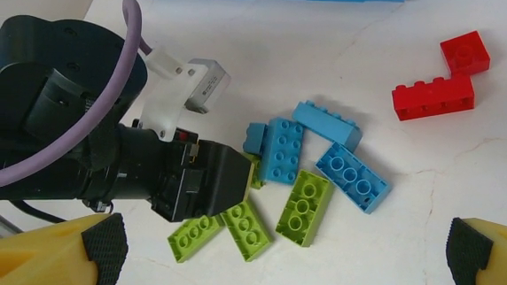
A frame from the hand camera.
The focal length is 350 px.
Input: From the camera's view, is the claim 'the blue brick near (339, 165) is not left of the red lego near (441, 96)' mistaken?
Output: yes
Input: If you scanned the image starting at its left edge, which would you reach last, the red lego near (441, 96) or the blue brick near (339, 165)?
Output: the red lego
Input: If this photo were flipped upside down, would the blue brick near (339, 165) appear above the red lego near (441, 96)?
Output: yes
